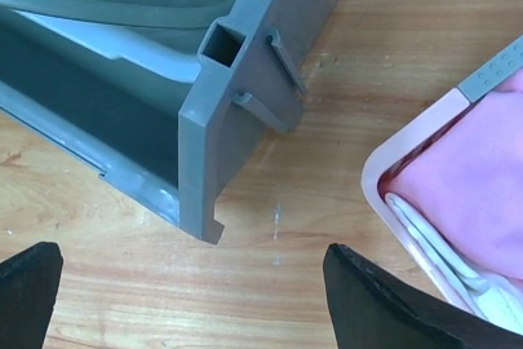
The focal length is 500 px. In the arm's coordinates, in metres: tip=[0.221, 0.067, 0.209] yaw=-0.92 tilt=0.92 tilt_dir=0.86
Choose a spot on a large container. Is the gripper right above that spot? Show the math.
Large container: at (168, 140)
Going straight down, the gripper lands at: (282, 226)
Offset right in the picture ~ -0.065 m
Offset up in the picture ~ 0.055 m
Picture right, in the arm's axes = (cos(yaw), sin(yaw)) = (cos(-0.92), sin(-0.92)) = (0.606, -0.796)
Picture up, in the arm's axes = (-sin(yaw), cos(yaw)) = (0.796, 0.606)
Move = offset right * picture right + offset up * picture up = -0.065 * (0.606, -0.796) + 0.055 * (0.796, 0.606) = (0.004, 0.085) m
Target = tip + move = (0.221, 0.067) + (0.004, 0.085) = (0.225, 0.152) m
Distance to move = sqrt(0.004**2 + 0.085**2) = 0.085 m
Lined up (within 0.02 m)? 0.085 >= 0.02, so no
